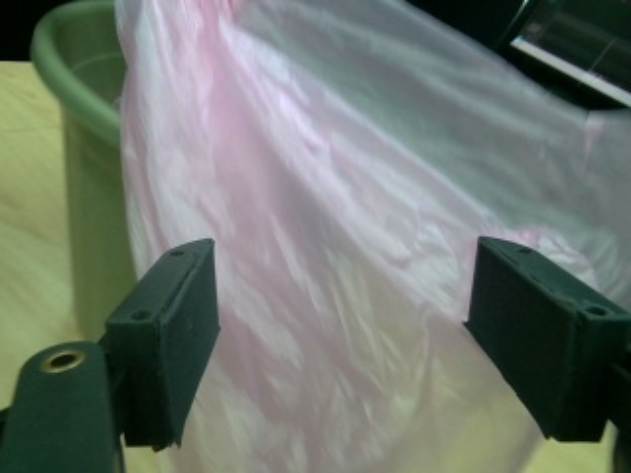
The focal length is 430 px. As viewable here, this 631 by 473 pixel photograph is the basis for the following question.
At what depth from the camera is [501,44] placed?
1627 millimetres

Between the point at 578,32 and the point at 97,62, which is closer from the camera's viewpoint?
the point at 97,62

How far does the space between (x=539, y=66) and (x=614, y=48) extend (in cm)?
23.7

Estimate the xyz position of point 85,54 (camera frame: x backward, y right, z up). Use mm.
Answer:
(-244, -133, 105)

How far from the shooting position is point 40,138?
1.459 ft

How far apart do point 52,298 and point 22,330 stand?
0.03 m

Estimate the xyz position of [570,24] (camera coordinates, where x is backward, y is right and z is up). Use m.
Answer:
(-1.577, 0.937, 0.779)

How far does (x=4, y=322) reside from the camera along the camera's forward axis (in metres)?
0.29

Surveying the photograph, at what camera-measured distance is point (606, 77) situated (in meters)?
1.57

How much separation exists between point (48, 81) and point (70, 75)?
10 mm

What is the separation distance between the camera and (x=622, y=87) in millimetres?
1550

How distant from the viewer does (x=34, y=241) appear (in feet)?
1.13

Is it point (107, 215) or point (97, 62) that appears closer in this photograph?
point (107, 215)

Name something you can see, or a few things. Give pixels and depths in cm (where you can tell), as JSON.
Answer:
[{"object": "pink bag", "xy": [336, 245]}, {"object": "screen", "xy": [620, 50], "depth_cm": 152.6}, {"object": "bin", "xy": [83, 127], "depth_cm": 17.5}]

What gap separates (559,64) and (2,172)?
183.8 cm

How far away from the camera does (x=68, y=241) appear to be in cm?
35.8

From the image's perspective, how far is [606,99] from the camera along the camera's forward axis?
158.9 cm
